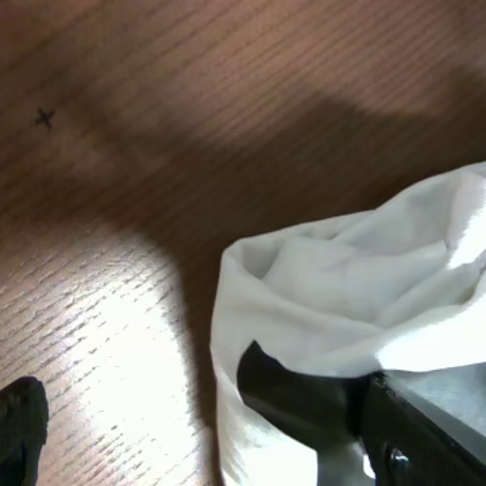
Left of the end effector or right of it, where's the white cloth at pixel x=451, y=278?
right
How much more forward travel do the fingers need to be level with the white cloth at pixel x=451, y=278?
2 cm
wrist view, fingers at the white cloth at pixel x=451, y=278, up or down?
up
